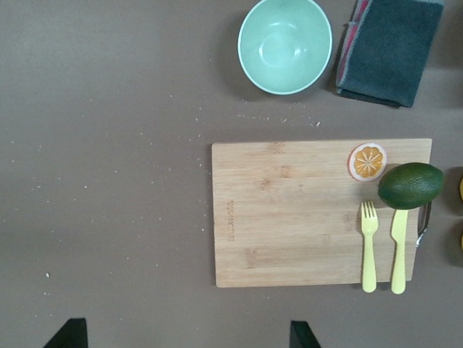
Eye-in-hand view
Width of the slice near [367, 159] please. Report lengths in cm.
5.7
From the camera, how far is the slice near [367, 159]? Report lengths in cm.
50.9
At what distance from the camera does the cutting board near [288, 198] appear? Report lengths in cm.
53.0
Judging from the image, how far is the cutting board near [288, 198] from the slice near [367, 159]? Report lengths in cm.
12.9
